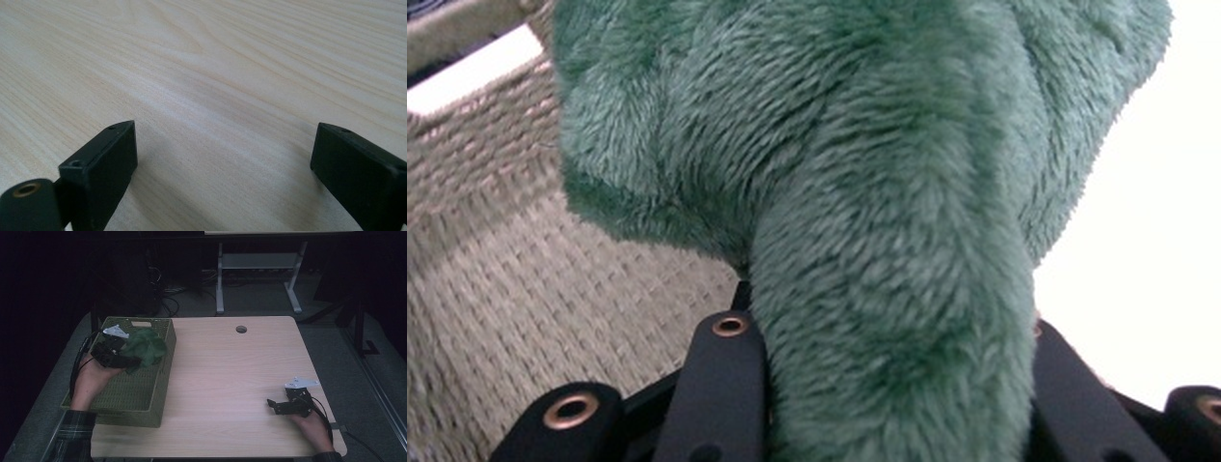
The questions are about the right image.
> What's the camera-distance offset of the surface at 519,129 beyond the surface at 846,313 (centimeters)? Return JSON.
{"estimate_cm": 22.5}
> What depth would a depth sensor at the camera report for the surface at 737,391 (centimeters)? Return JSON.
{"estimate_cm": 6.4}
> Which is at less depth: the fuzzy green plush toy seen at 868,182 or the surface at 1170,70? Return JSON.
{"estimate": "fuzzy green plush toy seen at 868,182"}
